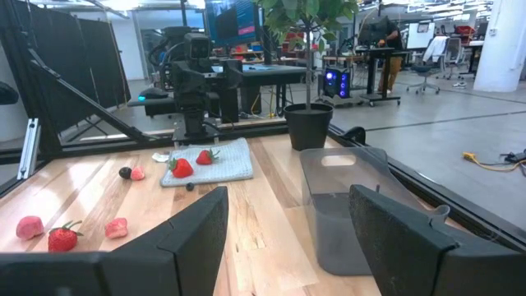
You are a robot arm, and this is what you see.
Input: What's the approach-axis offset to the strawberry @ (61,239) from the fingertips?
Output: ~184mm
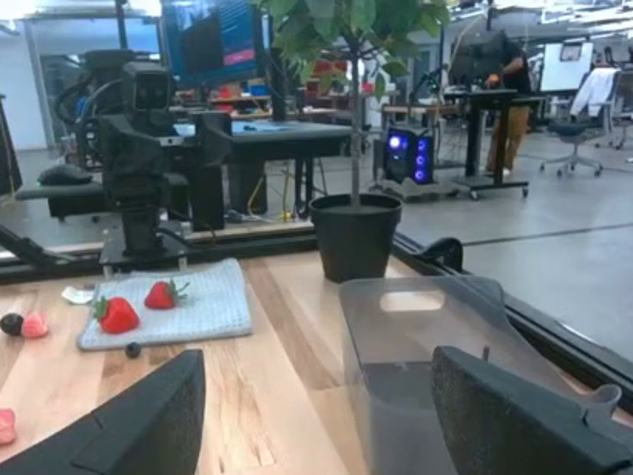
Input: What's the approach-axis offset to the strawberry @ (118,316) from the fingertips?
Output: ~375mm
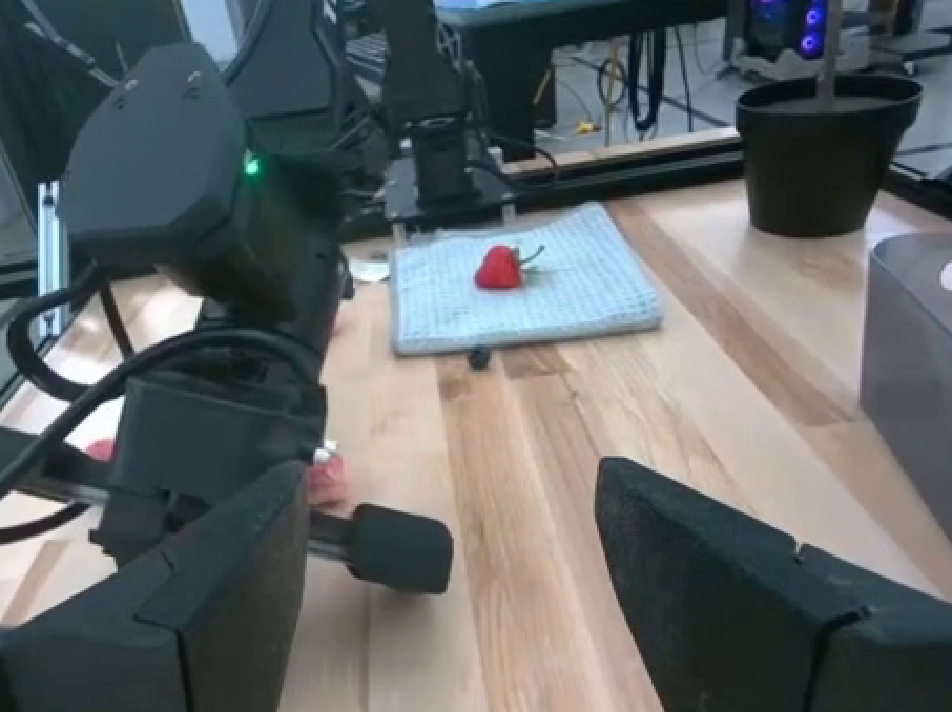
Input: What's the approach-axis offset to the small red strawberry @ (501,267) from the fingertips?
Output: ~405mm
